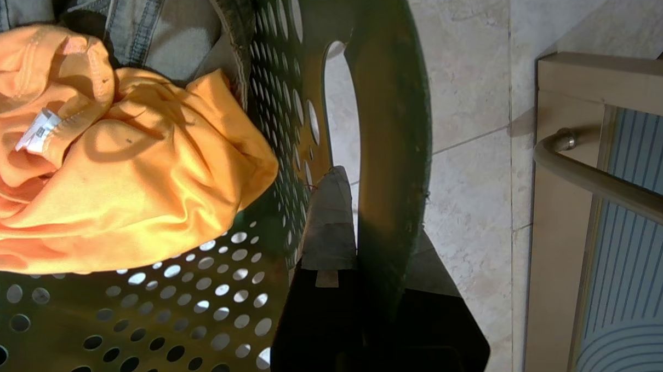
### what is distance of the spot at pixel (600, 39) to the camera
20.6 inches

### What's the distance to the spot at pixel (521, 348) from the camera position?
30.6 inches

### More than 30 inches between the camera and the metal rail @ (594, 178)?
no

### Find the distance between the spot at pixel (600, 39) and the metal rail @ (594, 178).
10.5 inches

### What distance is there between the spot at pixel (563, 196) and the spot at pixel (521, 348)?
16.8 inches

### camera distance: the spot at pixel (524, 269) less than the spot at pixel (610, 331)?
no

### Estimate, in the real 3D scene, the distance from the spot at pixel (516, 158) to the spot at pixel (610, 331).
12.0 inches

### Could you tell me how far apart the spot at pixel (524, 269) and the spot at pixel (91, 125) really are?
28.7 inches

